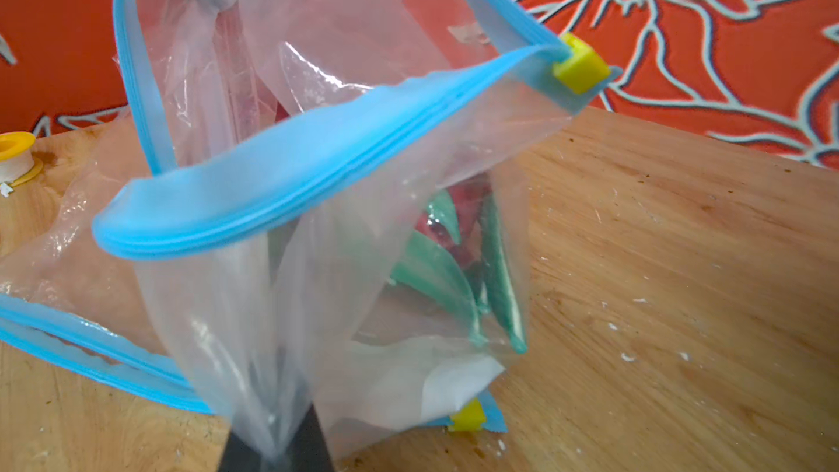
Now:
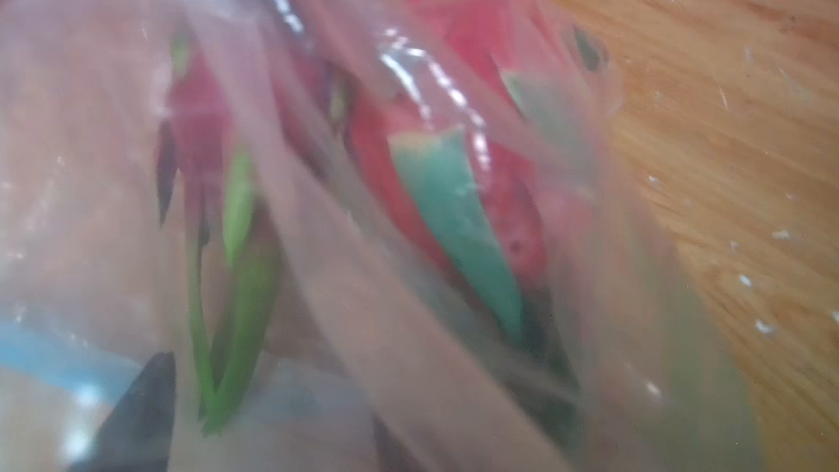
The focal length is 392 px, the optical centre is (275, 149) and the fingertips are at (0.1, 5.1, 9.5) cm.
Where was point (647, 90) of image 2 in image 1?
[542, 206]
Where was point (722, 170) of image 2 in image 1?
[596, 258]
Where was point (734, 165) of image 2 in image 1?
[605, 256]
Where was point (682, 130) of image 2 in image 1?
[567, 231]
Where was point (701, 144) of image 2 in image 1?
[581, 241]
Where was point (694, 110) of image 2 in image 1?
[576, 220]
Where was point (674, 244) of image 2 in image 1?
[558, 299]
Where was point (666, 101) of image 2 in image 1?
[556, 213]
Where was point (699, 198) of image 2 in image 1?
[579, 273]
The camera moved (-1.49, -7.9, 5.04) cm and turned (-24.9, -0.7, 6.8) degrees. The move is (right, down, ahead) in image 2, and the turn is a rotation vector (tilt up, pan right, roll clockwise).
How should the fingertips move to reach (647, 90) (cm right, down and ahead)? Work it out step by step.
Match in image 1: (542, 206)
Lens distortion: small, but non-square pixels can throw off triangulation
Estimated depth: about 22.7 cm
Right of the camera: about 21.6 cm
Down from the camera: about -3.2 cm
Offset = (right, down, depth) - fingertips = (21.6, -3.2, 22.7) - (0.1, 5.1, 9.5) = (21.5, -8.3, 13.2) cm
Is that point where the fingertips would close? no
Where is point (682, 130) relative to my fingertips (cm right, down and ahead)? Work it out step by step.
Match in image 1: (567, 231)
Lens distortion: small, but non-square pixels can throw off triangulation
Estimated depth: about 20.9 cm
Right of the camera: about 21.8 cm
Down from the camera: about -0.9 cm
Offset = (right, down, depth) - fingertips = (21.8, -0.9, 20.9) - (0.1, 5.1, 9.5) = (21.7, -6.0, 11.4) cm
Is that point where the fingertips would close? no
